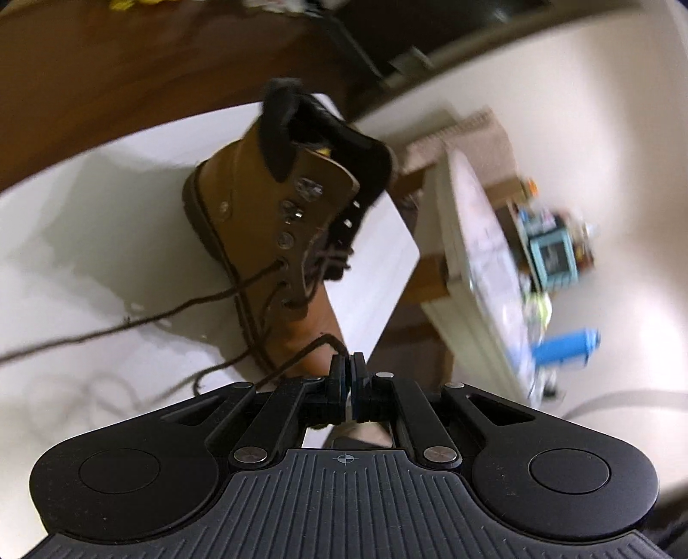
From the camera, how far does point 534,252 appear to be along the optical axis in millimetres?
1827

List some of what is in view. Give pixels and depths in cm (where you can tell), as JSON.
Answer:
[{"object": "boot", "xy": [275, 219], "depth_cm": 20.9}, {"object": "dark brown lace", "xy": [301, 357]}]

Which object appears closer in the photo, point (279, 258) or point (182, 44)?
point (279, 258)

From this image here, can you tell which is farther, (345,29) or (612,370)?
(345,29)

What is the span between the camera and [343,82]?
222.6 centimetres

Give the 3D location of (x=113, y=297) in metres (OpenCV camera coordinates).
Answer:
(-0.194, 0.013, 0.221)

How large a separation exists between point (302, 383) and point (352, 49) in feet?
11.666

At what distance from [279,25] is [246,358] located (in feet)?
8.098

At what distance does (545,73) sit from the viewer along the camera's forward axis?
1291mm

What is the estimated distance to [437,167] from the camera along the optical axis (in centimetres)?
86.7

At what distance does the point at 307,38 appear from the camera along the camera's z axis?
2.031 metres

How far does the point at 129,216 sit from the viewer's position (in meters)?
0.246

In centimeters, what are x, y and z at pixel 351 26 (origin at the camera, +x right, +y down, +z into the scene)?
(7.5, -266.0, 256.5)

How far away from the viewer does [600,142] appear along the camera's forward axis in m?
1.400

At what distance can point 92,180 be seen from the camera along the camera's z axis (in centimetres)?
21.9

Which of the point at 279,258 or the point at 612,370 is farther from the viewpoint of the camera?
the point at 612,370

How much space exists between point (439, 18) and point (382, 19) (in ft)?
1.883

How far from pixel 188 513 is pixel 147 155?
338mm
